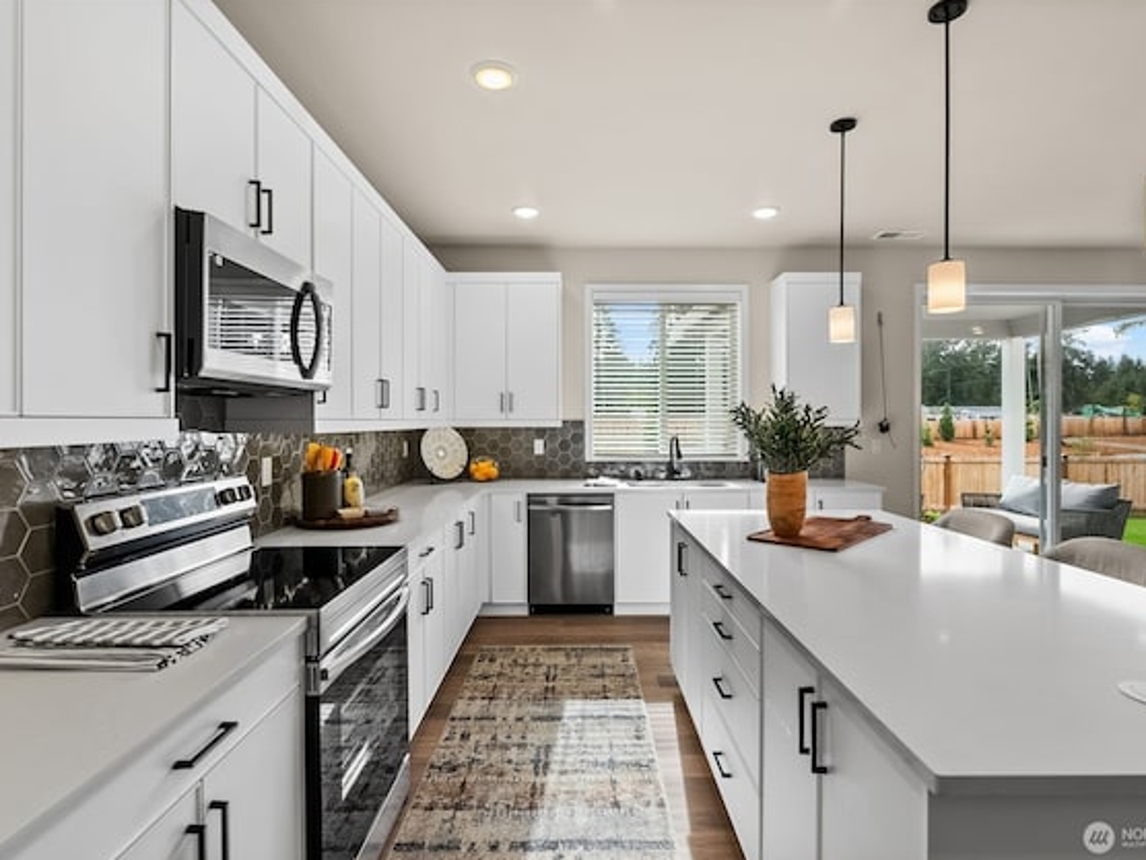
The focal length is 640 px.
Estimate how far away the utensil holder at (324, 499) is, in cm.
266.4
